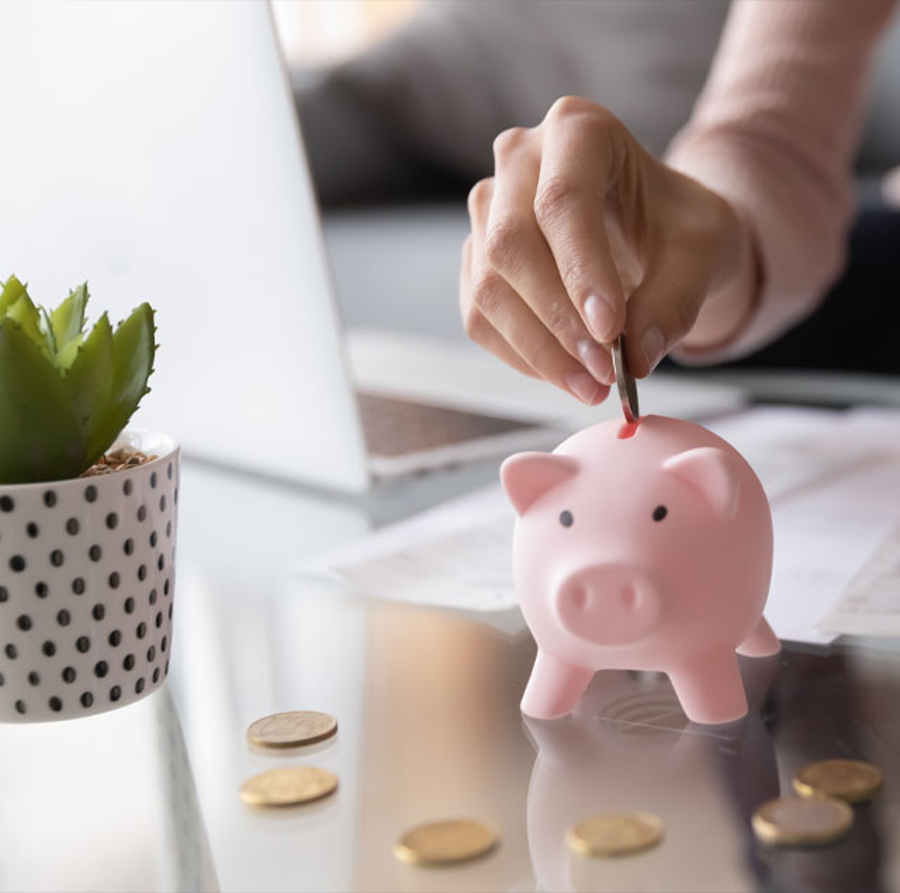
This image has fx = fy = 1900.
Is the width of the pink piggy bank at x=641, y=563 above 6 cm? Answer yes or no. yes
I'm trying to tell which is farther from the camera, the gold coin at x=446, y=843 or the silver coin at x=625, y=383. the silver coin
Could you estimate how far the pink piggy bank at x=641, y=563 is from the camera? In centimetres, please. around 47.9 cm
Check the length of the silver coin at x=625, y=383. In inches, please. around 0.9 in
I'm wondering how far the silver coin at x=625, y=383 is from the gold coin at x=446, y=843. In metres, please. around 0.141 m
